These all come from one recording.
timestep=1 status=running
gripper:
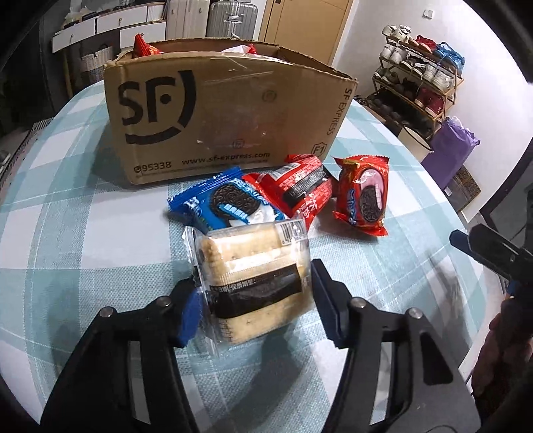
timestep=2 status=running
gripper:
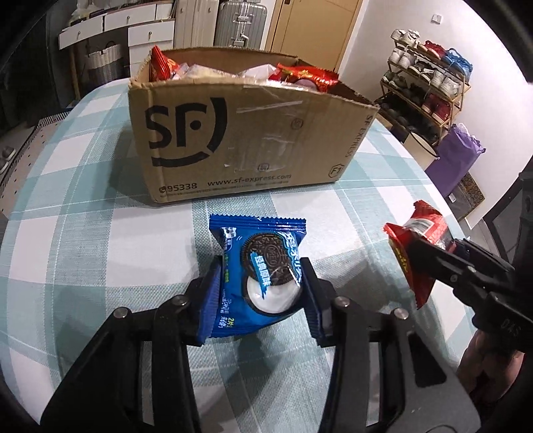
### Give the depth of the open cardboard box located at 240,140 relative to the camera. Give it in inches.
Close to 5.3 in.

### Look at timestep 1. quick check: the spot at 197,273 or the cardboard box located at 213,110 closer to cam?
It looks like the spot at 197,273 is nearer.

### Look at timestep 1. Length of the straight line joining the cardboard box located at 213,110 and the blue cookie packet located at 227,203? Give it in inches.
They're about 2.6 in apart.

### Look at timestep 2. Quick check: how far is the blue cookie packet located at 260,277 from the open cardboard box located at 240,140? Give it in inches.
Straight line: 3.5 in.

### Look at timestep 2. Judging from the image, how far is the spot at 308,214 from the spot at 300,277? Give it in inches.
3.9 in or so.

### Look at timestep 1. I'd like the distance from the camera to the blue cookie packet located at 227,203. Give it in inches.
It's 5.0 in away.

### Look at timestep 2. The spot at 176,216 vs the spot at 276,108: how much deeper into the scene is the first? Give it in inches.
About 1.7 in.

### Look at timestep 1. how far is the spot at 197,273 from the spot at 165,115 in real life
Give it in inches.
It comes to 4.0 in.

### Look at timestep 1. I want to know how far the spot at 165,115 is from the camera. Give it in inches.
Roughly 4.6 in from the viewpoint.

